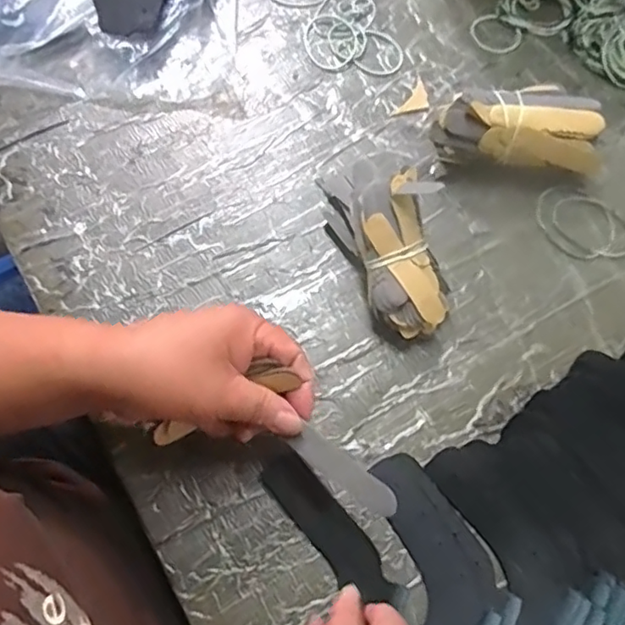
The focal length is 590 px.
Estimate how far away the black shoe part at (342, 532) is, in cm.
36.8
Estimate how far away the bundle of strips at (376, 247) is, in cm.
40.8
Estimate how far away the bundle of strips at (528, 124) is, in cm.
44.5
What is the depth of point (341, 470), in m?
0.329
